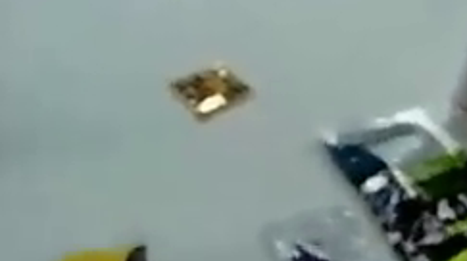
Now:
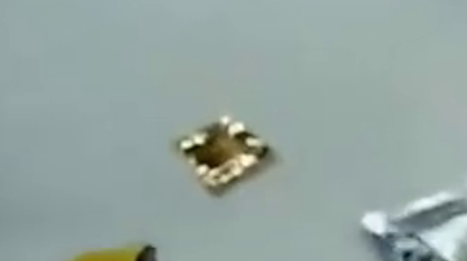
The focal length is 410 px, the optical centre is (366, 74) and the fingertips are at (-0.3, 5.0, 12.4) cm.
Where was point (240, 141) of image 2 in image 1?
[225, 81]
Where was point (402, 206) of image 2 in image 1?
[353, 125]
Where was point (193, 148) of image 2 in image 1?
[185, 87]
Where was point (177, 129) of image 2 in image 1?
[173, 74]
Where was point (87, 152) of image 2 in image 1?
[99, 96]
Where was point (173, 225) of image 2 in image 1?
[165, 147]
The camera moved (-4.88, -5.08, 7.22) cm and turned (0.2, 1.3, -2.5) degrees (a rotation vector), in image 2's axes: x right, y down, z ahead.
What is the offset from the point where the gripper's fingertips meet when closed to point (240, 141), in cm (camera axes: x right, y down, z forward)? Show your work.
Match in image 1: (225, 81)
Lens distortion: small
With the camera's turn undone = (225, 81) rotated by (-0.2, -1.3, 2.5) degrees = (214, 76)
Shift in y = 76 - 141 = -65 px
Pixels from centre = 76 - 74 = 2 px
Depth = (focal length * move down - pixels from centre * move ahead) / shift = (410 * (-5.08) - 2 * 7.22) / (-65) = (-2082.8 - 14.44) / (-65) = -2097.24 / (-65) = 32.3 cm
Right of the camera ≈ -10.4 cm
Down from the camera ≈ 5.5 cm
From the fingertips = (right, down, depth) - fingertips = (-10.4, 5.5, 32.3) - (-0.3, 5.0, 12.4) = (-10.1, 0.5, 19.9) cm
Between the fingers? no
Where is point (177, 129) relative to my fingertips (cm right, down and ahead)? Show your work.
Match in image 1: (173, 74)
Lens distortion: too large to triangulate
Estimated depth ≈ 30.4 cm
Right of the camera ≈ -15.3 cm
Down from the camera ≈ 4.5 cm
From the fingertips = (right, down, depth) - fingertips = (-15.3, 4.5, 30.4) - (-0.3, 5.0, 12.4) = (-15.0, -0.5, 18.0) cm
Between the fingers? no
